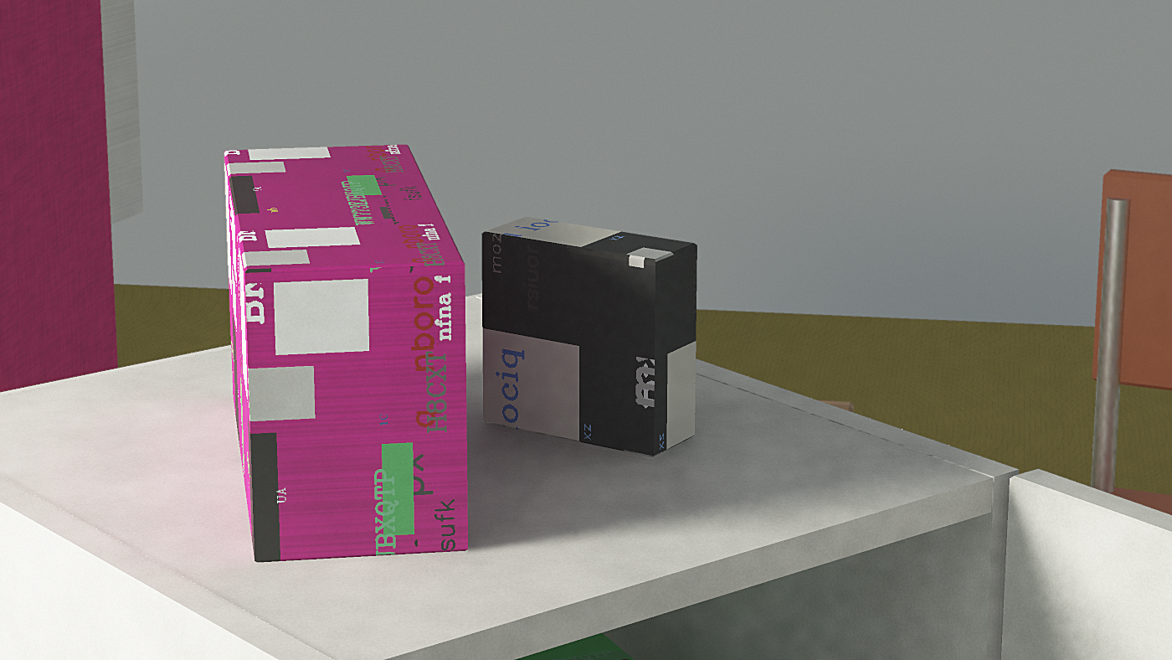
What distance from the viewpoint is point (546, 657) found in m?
1.032

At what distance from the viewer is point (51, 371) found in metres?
2.551

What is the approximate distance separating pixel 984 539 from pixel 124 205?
5.706 meters

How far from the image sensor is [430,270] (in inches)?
32.69

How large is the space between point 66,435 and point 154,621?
158 mm

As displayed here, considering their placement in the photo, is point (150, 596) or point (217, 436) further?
point (217, 436)

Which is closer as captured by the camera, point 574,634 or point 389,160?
point 574,634

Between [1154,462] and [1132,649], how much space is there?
13.077 ft

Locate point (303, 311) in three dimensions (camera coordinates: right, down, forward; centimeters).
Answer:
(-8.6, -0.6, 82.7)

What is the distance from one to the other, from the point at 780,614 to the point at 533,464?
0.140m

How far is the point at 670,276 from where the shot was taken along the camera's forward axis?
93.6 centimetres

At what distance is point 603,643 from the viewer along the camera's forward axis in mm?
1044

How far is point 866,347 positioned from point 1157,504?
89.05 inches

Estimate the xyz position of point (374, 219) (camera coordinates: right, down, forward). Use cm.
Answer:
(-6.8, -3.6, 88.2)

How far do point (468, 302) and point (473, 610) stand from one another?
341mm

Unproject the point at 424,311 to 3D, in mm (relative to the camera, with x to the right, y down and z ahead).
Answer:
(-49, -6, 834)

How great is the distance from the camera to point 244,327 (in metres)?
0.843

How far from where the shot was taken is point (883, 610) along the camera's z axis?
3.218ft

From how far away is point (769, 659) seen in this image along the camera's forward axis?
1.036 m

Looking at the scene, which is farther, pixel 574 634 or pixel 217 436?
pixel 217 436

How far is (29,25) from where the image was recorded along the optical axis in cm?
245.3
